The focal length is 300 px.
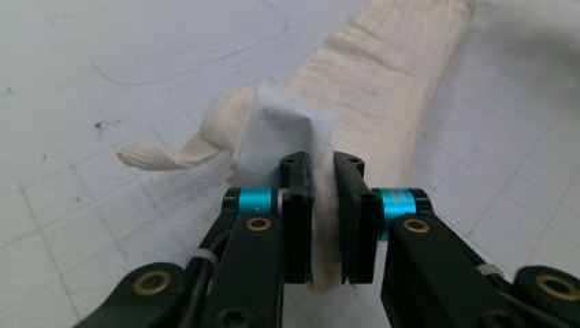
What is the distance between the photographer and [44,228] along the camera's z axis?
117 millimetres

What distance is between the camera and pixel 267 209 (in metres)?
0.082

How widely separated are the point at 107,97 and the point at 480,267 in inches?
7.29

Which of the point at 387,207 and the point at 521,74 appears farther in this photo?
the point at 521,74

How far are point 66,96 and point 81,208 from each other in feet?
0.252

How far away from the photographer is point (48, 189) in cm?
12.8

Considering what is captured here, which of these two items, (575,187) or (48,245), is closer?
(48,245)

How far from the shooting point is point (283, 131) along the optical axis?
0.118 metres

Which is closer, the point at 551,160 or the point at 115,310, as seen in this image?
the point at 115,310

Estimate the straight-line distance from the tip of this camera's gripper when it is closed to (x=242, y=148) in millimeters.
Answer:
32

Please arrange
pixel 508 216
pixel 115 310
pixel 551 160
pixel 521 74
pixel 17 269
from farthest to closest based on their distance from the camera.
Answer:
1. pixel 521 74
2. pixel 551 160
3. pixel 508 216
4. pixel 17 269
5. pixel 115 310

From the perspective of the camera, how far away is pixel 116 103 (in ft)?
0.535

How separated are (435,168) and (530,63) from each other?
0.548 feet

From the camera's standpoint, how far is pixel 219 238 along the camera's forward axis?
0.238 ft

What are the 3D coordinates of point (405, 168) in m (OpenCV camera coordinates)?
(0.060, 0.003, 0.152)

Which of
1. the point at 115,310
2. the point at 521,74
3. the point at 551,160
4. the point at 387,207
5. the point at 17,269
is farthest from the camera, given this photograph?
the point at 521,74

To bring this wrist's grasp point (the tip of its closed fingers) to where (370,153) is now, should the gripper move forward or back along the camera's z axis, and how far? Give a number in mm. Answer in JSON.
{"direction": "forward", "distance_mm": 43}

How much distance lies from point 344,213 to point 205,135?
0.070m

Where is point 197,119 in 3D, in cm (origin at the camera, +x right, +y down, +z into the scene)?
(-5.0, -2.4, 16.2)

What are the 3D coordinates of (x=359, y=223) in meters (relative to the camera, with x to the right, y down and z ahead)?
(0.018, 0.016, 0.078)

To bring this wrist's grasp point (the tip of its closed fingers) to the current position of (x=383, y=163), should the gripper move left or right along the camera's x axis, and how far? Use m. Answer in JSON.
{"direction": "right", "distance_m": 0.037}

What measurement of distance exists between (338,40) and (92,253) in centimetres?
18.9

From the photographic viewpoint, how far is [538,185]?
159mm

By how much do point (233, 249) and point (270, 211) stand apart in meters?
0.020

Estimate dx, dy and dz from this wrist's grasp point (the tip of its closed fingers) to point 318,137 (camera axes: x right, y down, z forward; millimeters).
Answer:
(1, -17, 5)

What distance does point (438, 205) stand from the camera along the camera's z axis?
5.65 inches

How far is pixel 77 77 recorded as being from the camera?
17.3 centimetres
